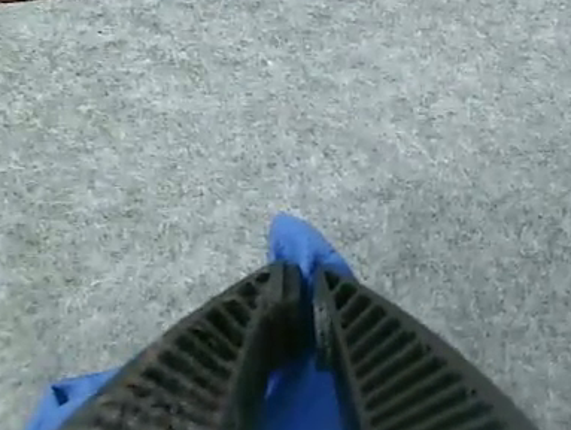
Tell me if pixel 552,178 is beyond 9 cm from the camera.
yep
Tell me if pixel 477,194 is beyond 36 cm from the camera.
nope
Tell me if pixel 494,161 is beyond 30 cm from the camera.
nope
